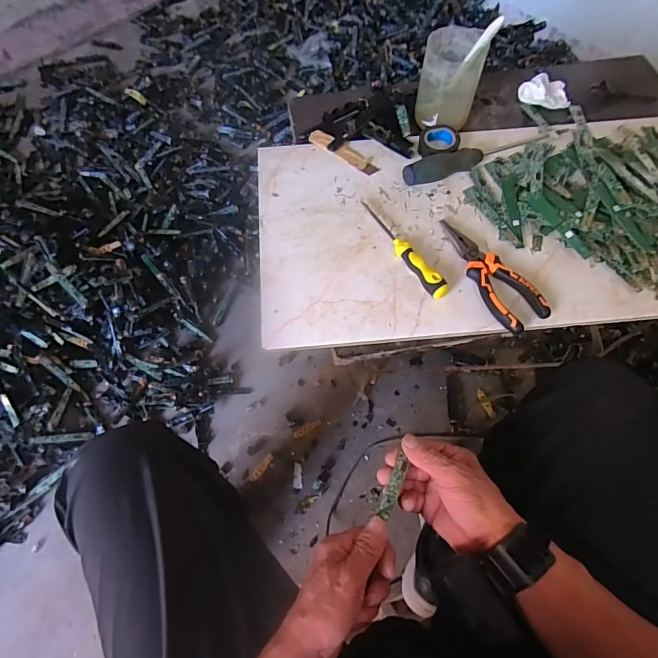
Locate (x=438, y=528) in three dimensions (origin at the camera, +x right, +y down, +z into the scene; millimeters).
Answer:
(104, 189, 400)

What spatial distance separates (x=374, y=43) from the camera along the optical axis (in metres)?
1.22

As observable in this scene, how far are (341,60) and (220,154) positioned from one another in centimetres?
46.9

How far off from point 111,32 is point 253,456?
4.321 ft

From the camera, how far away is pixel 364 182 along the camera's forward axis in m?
0.53

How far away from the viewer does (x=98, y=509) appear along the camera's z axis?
35.7cm

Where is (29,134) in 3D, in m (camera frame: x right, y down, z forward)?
(-0.787, -0.510, 1.106)

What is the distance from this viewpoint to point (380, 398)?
2.830 ft

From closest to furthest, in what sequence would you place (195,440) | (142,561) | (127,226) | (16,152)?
1. (142,561)
2. (195,440)
3. (127,226)
4. (16,152)

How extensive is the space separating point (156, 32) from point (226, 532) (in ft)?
4.78

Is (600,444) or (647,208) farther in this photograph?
(647,208)

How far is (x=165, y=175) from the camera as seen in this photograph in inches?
41.23

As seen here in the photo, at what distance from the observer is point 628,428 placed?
397mm

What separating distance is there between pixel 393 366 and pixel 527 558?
1.875 feet

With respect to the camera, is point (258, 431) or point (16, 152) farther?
point (16, 152)

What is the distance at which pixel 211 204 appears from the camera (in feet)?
3.33

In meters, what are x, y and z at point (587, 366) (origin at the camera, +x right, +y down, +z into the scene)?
(0.256, 0.037, 0.418)

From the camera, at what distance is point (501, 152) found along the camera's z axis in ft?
1.80

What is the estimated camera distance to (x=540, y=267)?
1.566 ft

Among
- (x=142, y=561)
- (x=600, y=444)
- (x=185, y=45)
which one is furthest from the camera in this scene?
(x=185, y=45)

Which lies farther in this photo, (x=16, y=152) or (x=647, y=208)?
(x=16, y=152)

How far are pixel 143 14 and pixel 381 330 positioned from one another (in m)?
1.43

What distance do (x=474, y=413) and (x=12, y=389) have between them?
878 mm
